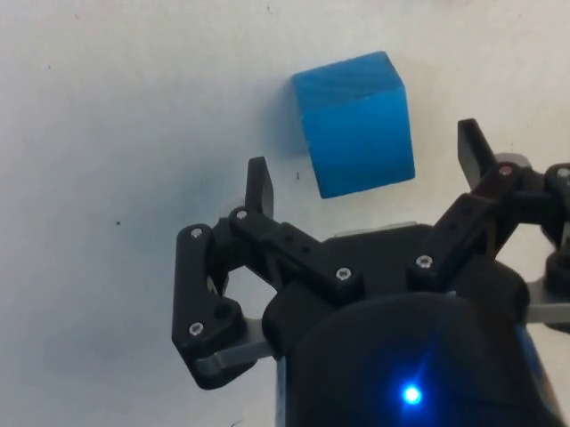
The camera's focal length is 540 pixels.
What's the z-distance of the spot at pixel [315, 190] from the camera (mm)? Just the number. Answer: 334
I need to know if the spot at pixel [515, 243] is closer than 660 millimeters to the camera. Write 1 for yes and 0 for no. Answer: 1
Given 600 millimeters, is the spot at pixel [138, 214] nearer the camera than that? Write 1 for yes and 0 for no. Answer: 1
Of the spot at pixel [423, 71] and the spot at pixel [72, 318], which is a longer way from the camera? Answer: spot at pixel [72, 318]
